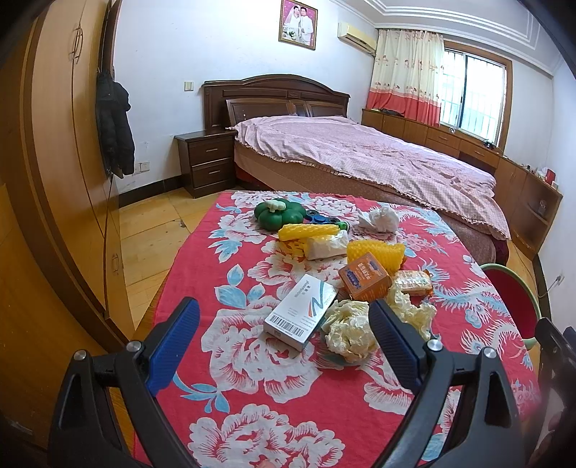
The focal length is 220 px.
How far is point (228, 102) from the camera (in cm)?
170.1
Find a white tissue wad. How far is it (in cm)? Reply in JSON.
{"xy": [380, 218], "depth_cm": 38.3}
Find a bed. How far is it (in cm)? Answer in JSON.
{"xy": [360, 158], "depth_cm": 107.4}
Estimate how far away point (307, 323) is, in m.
0.219
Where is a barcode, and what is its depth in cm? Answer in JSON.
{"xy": [287, 325], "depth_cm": 21.6}
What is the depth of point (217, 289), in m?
0.275
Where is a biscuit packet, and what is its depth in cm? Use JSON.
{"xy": [412, 283], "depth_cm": 26.3}
